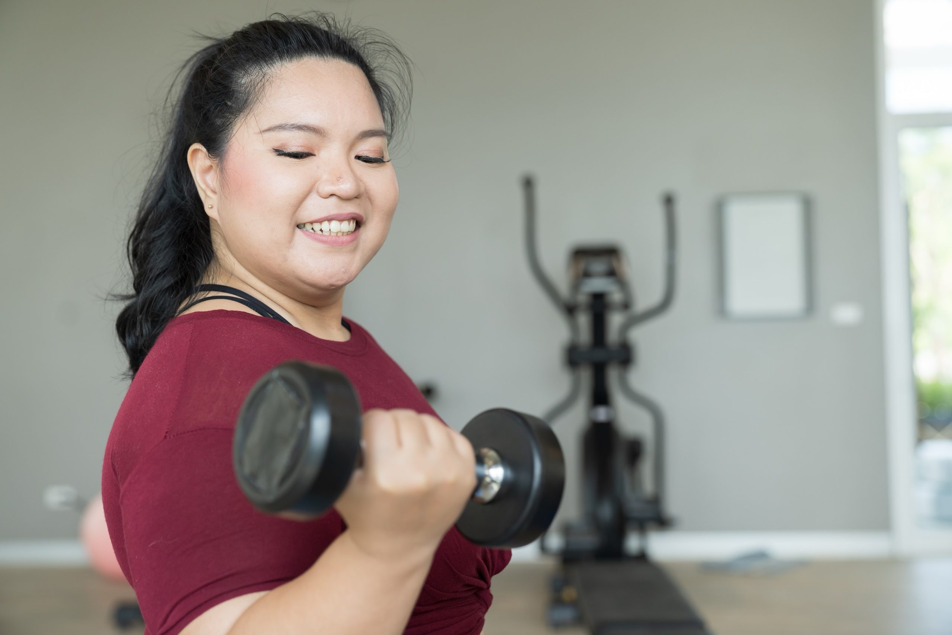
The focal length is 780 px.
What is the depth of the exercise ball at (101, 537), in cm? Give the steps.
Edges: (98, 493), (122, 580)
Actual size: about 31.9 cm
Size in the image = sqrt((122 - 98)^2 + (580 - 493)^2) = 90 px
Distance from the camera = focal length * actual size / size in the image = 780 * 31.9 / 90 = 276.5 cm
